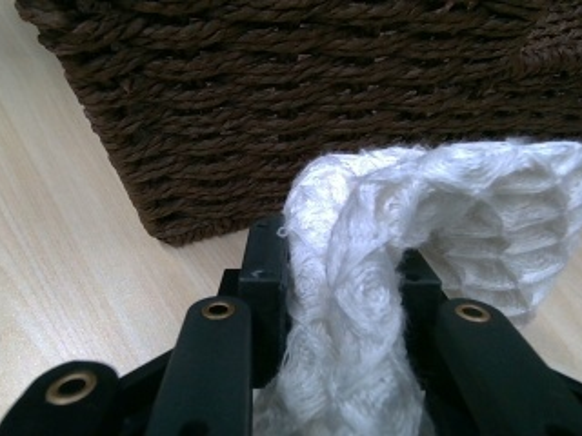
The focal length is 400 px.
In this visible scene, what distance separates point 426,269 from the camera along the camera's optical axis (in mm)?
81

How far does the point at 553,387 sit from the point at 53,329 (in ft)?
0.537

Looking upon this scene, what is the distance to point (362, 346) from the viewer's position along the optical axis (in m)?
0.071

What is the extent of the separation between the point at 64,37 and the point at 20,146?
14.0 centimetres

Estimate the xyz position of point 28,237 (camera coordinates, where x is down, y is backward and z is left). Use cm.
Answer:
(0.9, -17.7, 12.0)

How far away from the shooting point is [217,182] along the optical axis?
159 mm

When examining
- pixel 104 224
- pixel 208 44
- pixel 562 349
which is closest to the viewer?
pixel 208 44

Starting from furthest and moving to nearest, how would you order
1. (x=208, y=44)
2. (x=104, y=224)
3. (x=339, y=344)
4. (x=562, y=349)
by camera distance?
(x=104, y=224) > (x=562, y=349) > (x=208, y=44) > (x=339, y=344)

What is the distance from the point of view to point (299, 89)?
141 millimetres

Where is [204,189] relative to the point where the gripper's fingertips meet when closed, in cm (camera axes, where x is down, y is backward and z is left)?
(-1.8, -4.6, 4.1)

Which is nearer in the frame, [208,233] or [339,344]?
[339,344]

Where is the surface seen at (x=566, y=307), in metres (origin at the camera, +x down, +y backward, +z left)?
(0.038, -0.166, -0.115)

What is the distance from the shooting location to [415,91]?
0.515ft

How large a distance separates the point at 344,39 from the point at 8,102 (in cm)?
21.5

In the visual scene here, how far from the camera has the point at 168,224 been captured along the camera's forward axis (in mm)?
166

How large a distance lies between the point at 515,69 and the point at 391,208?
0.127 metres

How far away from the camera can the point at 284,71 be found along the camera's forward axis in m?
0.134

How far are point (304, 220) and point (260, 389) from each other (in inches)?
1.44

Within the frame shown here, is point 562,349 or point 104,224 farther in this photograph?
point 104,224

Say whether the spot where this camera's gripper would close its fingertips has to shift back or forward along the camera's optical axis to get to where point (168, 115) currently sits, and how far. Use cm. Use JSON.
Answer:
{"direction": "forward", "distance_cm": 1.9}

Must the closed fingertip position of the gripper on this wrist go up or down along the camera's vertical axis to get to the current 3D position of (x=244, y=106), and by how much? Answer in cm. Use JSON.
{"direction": "up", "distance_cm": 4.6}

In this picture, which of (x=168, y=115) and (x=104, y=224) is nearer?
(x=168, y=115)

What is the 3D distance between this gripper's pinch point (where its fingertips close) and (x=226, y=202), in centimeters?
6.6

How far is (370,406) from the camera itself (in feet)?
0.225

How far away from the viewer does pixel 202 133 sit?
0.141 metres

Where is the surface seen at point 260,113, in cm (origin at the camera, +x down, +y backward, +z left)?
(-3.8, -14.3, 1.1)
